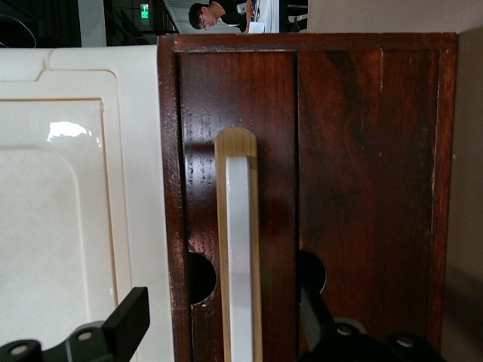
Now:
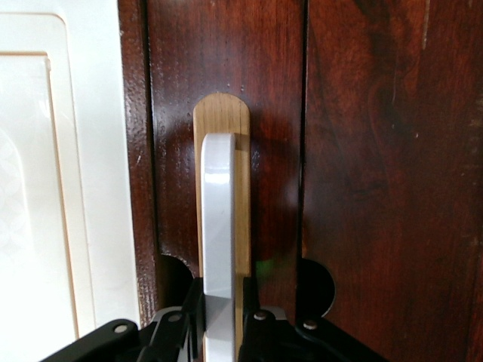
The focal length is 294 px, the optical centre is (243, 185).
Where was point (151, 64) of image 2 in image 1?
[181, 105]
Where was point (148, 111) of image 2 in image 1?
[179, 140]
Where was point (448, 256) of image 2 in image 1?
[409, 244]
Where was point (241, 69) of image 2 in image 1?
[249, 108]
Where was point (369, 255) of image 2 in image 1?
[350, 245]
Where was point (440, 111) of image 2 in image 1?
[395, 137]
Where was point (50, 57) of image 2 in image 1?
[103, 101]
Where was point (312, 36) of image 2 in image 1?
[301, 84]
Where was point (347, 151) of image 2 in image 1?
[330, 167]
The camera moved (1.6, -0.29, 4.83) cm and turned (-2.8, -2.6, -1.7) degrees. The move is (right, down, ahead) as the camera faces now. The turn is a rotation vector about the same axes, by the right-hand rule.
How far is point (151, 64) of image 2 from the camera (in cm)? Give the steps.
Match in image 1: (181, 105)
Lens distortion: small
With the camera's turn undone = (181, 105) rotated by (2.8, 2.6, 1.7) degrees = (197, 88)
Disparity in x = 197 - 151 = 46 px
Pixels from centre = 197 - 243 = -46 px
Depth = (focal length * move right - pixels from centre * move ahead) / disparity = (294 * 1.6 - (-46) * 4.83) / 46 = (470.4 - (-222.18)) / 46 = 692.58 / 46 = 15.1 cm
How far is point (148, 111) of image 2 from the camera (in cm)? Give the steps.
Match in image 1: (179, 140)
Lens distortion: small
With the camera's turn undone = (179, 140) rotated by (2.8, 2.6, 1.7) degrees = (194, 124)
Disparity in x = 194 - 148 = 46 px
Pixels from centre = 194 - 243 = -49 px
Depth = (focal length * move right - pixels from centre * move ahead) / disparity = (294 * 1.6 - (-49) * 4.83) / 46 = (470.4 - (-236.67)) / 46 = 707.07 / 46 = 15.4 cm
